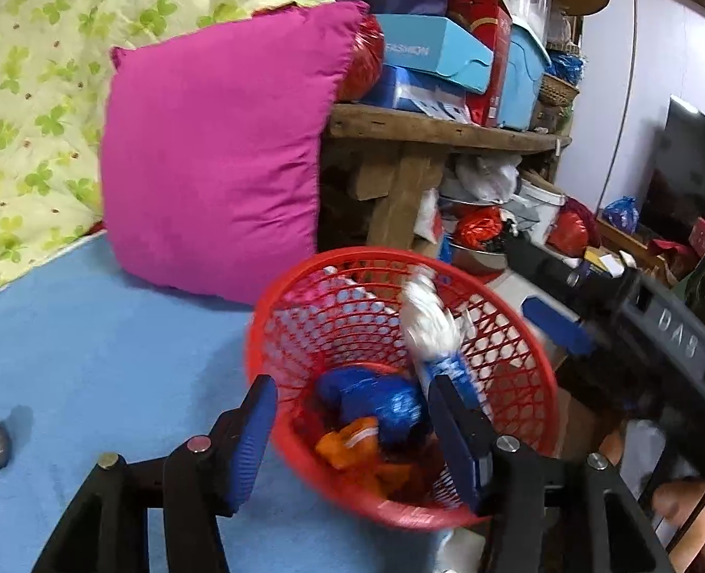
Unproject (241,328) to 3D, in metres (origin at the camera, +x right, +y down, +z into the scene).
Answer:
(-0.141, 0.053, 0.393)

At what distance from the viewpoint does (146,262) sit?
345 mm

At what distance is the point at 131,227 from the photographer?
12.92 inches

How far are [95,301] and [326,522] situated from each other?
0.465 m

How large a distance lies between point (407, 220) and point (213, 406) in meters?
0.458

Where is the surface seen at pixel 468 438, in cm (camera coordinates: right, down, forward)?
(3.2, 4.1, 7.8)

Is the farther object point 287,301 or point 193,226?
point 193,226

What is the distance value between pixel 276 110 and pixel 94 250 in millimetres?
556

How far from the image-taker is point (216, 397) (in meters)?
0.311

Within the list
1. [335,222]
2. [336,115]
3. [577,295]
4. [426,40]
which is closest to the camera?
[577,295]

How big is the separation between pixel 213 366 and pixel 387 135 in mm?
363

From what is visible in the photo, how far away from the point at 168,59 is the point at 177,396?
386mm

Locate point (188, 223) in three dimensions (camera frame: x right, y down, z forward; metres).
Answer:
(-0.168, -0.066, 0.299)

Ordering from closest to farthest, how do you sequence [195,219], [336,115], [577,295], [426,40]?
[577,295] → [195,219] → [336,115] → [426,40]

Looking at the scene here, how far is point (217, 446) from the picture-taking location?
73 mm

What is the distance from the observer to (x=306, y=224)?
0.348 meters

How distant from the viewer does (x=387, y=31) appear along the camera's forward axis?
16.92 inches

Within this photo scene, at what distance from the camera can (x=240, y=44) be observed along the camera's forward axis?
0.775 feet

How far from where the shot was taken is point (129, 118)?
0.276m

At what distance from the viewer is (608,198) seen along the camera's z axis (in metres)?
1.777

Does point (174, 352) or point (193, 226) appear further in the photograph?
point (174, 352)

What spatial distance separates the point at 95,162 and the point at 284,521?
0.928m

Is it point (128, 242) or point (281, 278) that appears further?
point (128, 242)
